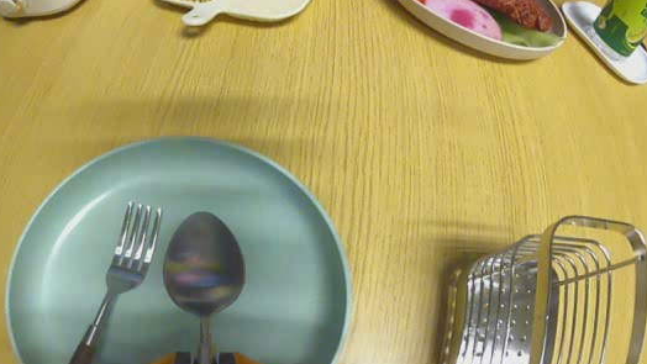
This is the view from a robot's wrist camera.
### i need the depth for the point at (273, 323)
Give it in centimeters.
It's 21.5 cm away.

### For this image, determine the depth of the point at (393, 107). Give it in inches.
Looks like 12.0 in.

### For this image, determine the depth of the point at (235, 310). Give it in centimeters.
21.8 cm from the camera.

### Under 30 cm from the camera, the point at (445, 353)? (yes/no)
yes

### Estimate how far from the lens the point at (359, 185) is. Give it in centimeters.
About 27.2 cm.

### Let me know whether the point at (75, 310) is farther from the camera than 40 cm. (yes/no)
no

